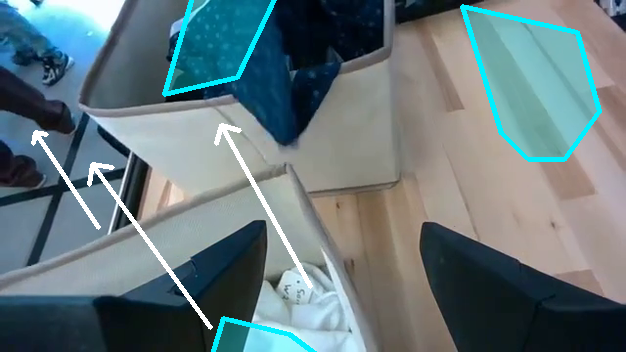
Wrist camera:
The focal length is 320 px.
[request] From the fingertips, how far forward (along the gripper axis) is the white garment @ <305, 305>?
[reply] approximately 15.6 centimeters
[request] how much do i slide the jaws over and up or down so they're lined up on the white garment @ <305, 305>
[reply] 2.1 centimeters left, 16.9 centimeters down
